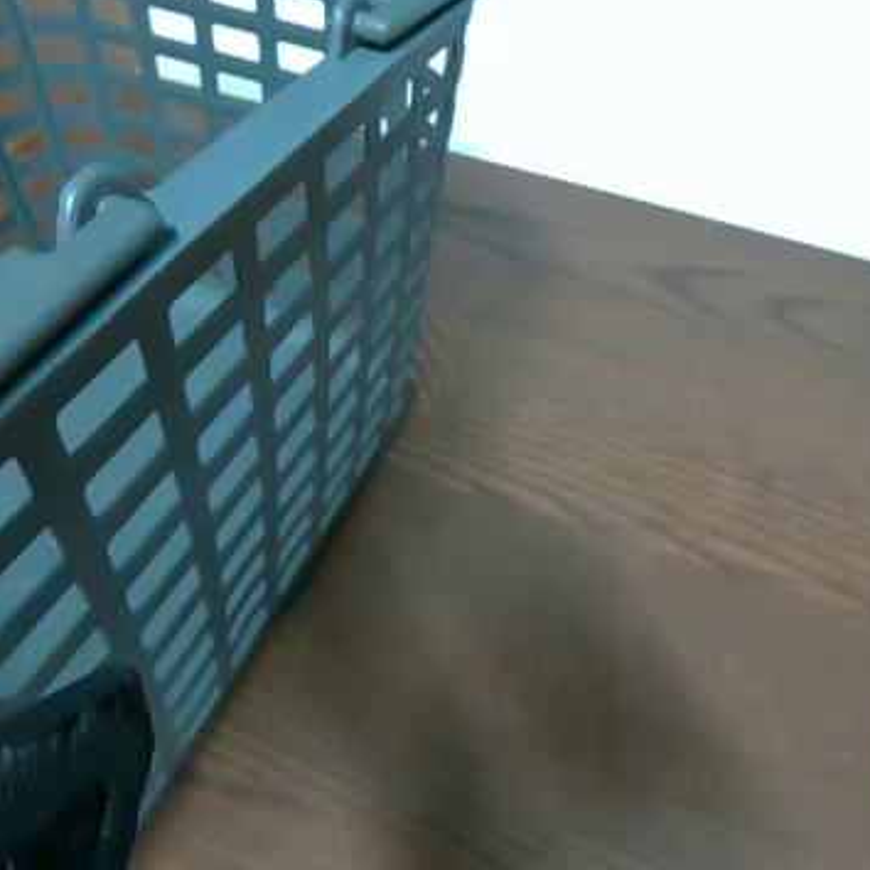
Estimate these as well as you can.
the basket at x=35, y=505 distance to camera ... 15 centimetres
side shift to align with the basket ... 9 centimetres to the left
